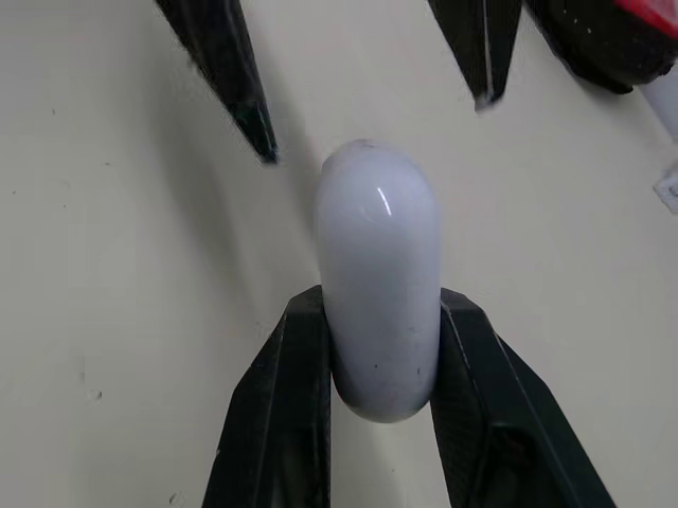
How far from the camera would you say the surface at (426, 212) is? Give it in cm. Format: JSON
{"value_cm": 6.6}
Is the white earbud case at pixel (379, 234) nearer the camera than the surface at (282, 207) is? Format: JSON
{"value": true}
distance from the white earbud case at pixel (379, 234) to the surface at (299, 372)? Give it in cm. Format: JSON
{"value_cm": 2.4}
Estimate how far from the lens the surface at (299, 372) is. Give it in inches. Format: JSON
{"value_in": 2.5}
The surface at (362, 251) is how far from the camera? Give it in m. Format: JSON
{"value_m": 0.064}
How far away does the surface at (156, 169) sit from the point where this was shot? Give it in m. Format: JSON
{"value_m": 0.171}
